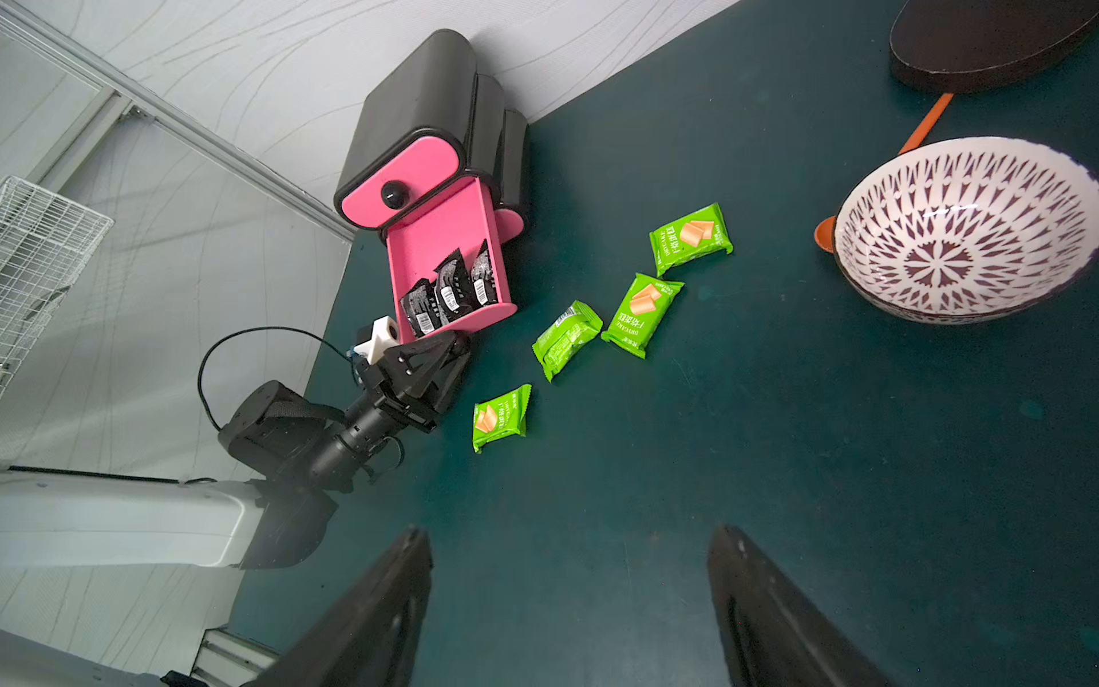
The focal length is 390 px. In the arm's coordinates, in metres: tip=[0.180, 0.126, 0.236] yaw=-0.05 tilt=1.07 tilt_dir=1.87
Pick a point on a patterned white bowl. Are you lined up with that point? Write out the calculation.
Patterned white bowl: at (967, 230)
Going straight down, the gripper lands at: (741, 565)
Offset right in the picture: about 0.183 m
Offset up in the picture: about 0.183 m
Picture right, in the arm's axes = (cos(yaw), sin(yaw)) = (cos(-0.05), sin(-0.05)) = (0.999, -0.050)
Picture up, in the arm's axes = (-sin(yaw), cos(yaw)) = (0.050, 0.999)
Move = offset right * picture right + offset up * picture up = 0.183 * (0.999, -0.050) + 0.183 * (0.050, 0.999) = (0.192, 0.174) m
Target = tip + move = (0.180, 0.126) + (0.192, 0.174) = (0.372, 0.300) m
Length of the move = sqrt(0.192^2 + 0.174^2) = 0.259 m
Lined up (within 0.02 m)? 0.259 >= 0.02, so no
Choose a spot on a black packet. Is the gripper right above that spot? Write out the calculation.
Black packet: at (482, 277)
Going straight down, the gripper lands at: (741, 565)
Offset right in the picture: about -0.218 m
Offset up in the picture: about 0.276 m
Picture right, in the arm's axes = (cos(yaw), sin(yaw)) = (cos(-0.05), sin(-0.05)) = (0.999, -0.050)
Picture up, in the arm's axes = (-sin(yaw), cos(yaw)) = (0.050, 0.999)
Move = offset right * picture right + offset up * picture up = -0.218 * (0.999, -0.050) + 0.276 * (0.050, 0.999) = (-0.204, 0.287) m
Target = tip + move = (0.180, 0.126) + (-0.204, 0.287) = (-0.024, 0.413) m
Length of the move = sqrt((-0.204)^2 + 0.287^2) = 0.352 m
Lined up (within 0.02 m)? 0.352 >= 0.02, so no
